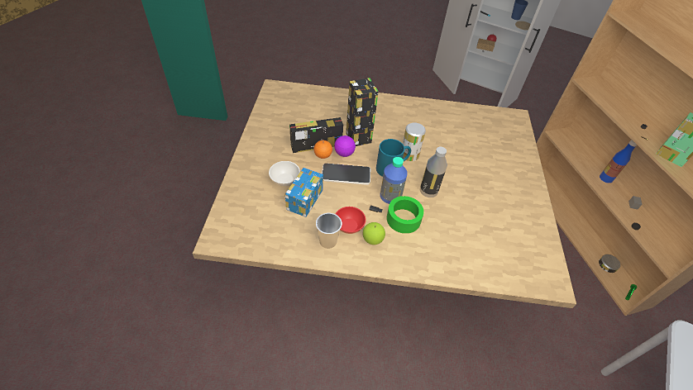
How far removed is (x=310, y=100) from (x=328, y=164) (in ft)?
1.172

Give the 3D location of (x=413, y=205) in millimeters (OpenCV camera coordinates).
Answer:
(201, 31, 1281)

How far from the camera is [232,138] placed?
7.974 feet

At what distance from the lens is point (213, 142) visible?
2.401 meters

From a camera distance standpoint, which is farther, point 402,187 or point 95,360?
point 95,360

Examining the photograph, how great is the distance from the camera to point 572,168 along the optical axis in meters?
2.191

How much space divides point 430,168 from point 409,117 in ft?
1.307

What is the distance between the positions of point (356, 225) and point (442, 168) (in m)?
0.305

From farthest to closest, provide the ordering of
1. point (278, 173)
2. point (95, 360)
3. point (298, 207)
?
point (95, 360), point (278, 173), point (298, 207)

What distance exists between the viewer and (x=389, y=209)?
4.096 feet

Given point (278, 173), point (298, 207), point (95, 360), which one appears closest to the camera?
point (298, 207)

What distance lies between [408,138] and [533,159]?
47.5 cm

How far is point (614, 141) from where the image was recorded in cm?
191.3

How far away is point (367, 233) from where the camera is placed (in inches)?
46.72

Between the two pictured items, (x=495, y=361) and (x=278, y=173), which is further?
(x=495, y=361)

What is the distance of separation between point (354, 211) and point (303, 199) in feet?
0.517

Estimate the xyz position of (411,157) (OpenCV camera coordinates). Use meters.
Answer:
(0.219, -0.127, 1.430)

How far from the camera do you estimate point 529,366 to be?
168.6 cm

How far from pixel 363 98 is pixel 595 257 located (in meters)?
1.461

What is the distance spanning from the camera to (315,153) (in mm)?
1409

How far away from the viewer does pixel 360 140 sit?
1.469m

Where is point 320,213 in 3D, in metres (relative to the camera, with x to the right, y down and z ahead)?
(-0.079, 0.056, 1.285)
